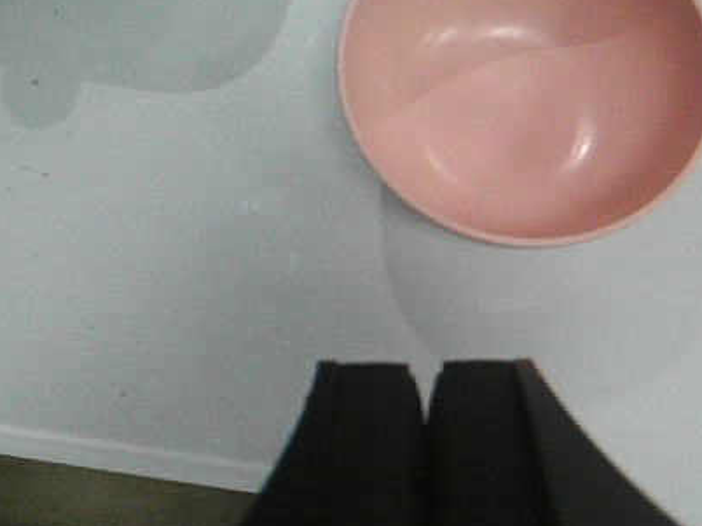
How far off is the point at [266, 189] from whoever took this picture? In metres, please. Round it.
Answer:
It's about 0.35 metres away.
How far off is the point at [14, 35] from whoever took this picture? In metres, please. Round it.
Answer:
It's about 0.37 metres away.
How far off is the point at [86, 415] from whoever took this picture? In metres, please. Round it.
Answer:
It's about 0.33 metres away.
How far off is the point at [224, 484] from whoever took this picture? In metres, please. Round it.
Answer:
It's about 0.33 metres away.
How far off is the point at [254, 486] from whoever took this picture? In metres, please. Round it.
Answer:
It's about 0.33 metres away.
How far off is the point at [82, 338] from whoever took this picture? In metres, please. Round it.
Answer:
It's about 0.34 metres away.
